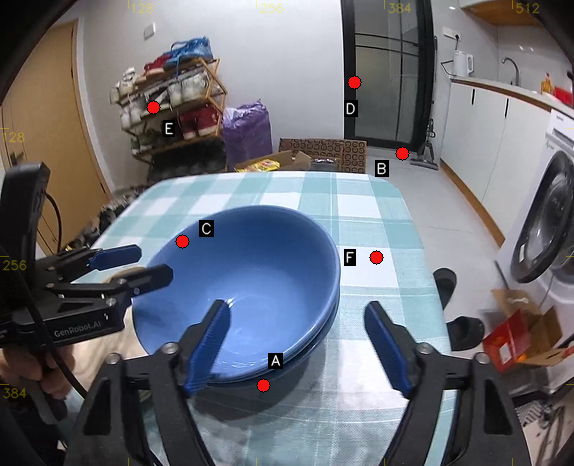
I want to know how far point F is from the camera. 29.8 cm
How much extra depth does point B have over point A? 149.6 cm
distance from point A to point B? 203.3 cm
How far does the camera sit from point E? 80.7 cm
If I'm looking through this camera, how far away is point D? 135.0 cm
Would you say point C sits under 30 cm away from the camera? yes
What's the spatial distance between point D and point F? 173.9 cm
